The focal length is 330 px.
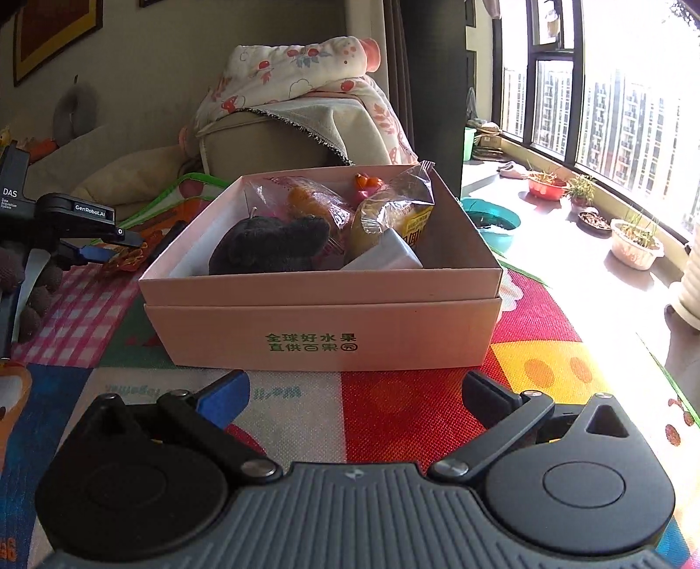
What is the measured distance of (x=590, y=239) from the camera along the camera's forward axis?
146.5 cm

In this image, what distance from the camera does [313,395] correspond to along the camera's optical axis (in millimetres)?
175

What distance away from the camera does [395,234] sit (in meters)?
0.157

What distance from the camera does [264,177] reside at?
30.6 cm

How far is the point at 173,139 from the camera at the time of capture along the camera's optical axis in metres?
0.874

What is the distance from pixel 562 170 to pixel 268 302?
8.823 feet

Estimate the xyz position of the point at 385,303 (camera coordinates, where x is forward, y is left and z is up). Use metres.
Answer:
(0.157, -0.014, -0.004)

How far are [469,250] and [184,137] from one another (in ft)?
1.904

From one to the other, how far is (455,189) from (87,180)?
1.135 m

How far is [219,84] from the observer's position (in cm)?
45.9

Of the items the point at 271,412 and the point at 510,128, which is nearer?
the point at 271,412

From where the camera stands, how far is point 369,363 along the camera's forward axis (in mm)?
181

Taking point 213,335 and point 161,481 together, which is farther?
point 213,335

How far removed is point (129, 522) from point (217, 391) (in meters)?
0.070

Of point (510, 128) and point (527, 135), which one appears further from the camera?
point (510, 128)

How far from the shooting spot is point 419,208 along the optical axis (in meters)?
0.216

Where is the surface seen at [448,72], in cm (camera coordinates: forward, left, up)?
(78.7, -28.1, 67.4)

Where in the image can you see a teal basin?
[495,223]

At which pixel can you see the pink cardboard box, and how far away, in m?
(324, 324), 0.163 m
